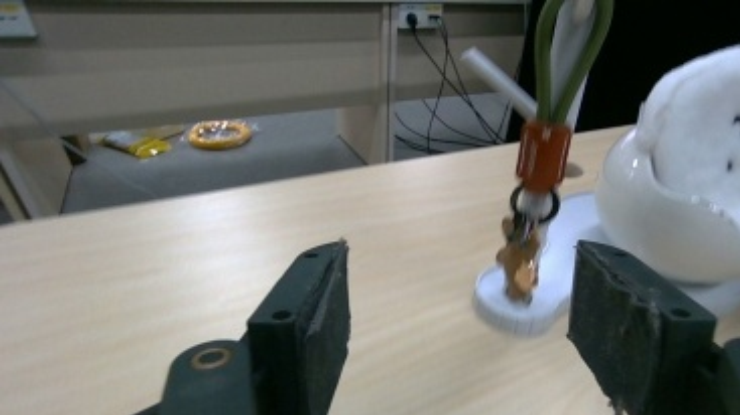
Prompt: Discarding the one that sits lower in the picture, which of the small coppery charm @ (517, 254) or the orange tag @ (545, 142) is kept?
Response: the orange tag

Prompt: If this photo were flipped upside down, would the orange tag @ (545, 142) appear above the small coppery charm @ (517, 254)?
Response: no

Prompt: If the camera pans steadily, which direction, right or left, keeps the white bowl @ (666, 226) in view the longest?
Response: right

